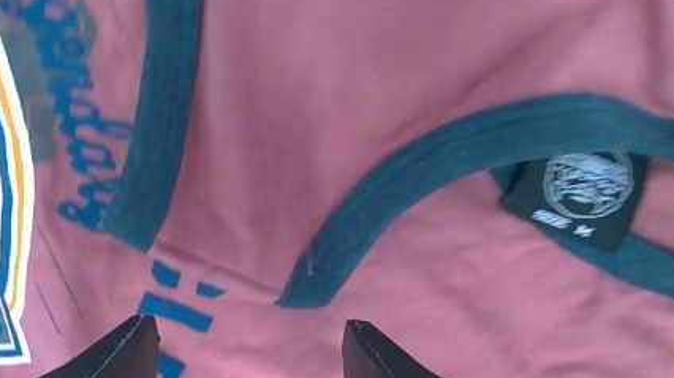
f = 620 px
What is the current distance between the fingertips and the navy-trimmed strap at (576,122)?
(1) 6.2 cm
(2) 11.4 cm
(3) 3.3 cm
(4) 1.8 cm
2
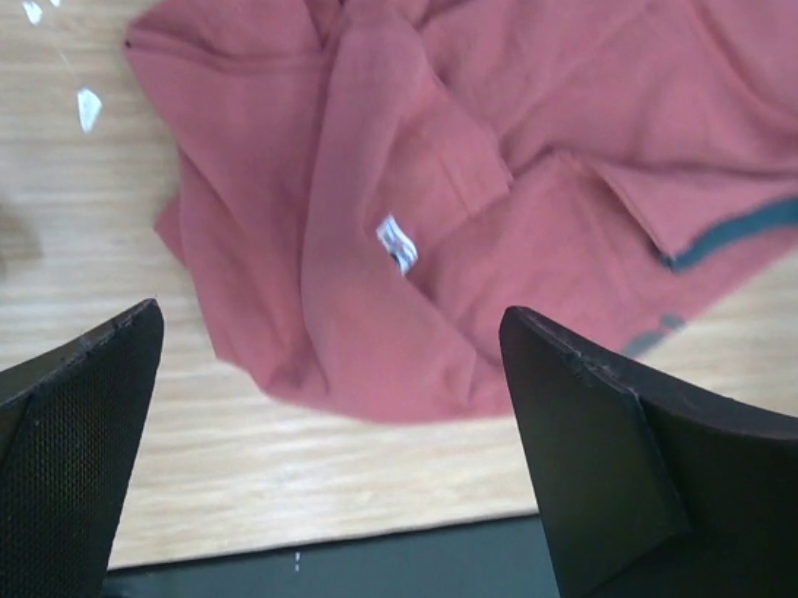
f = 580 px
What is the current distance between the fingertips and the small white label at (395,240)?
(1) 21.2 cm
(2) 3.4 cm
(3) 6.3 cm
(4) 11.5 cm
4
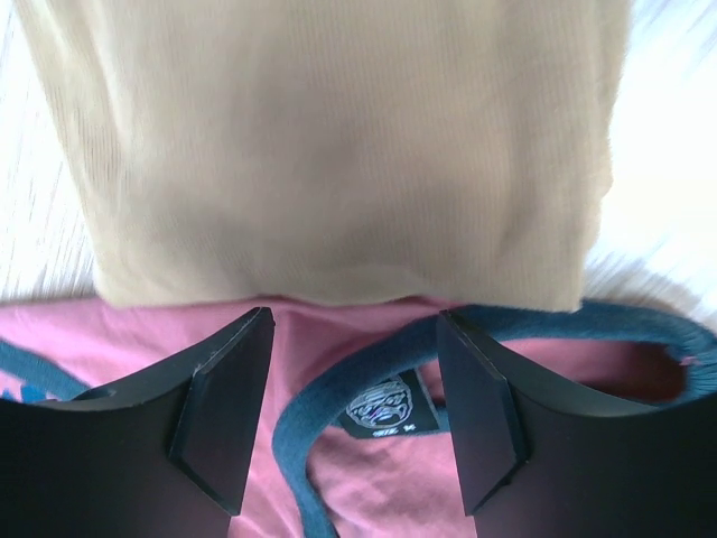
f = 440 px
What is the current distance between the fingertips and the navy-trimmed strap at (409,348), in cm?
2.5 cm
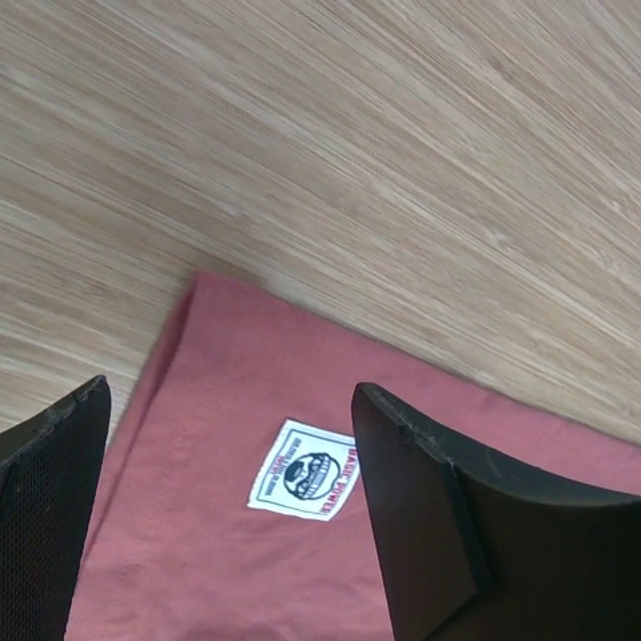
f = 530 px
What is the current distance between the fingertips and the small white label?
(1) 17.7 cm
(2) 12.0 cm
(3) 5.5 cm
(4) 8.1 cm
4
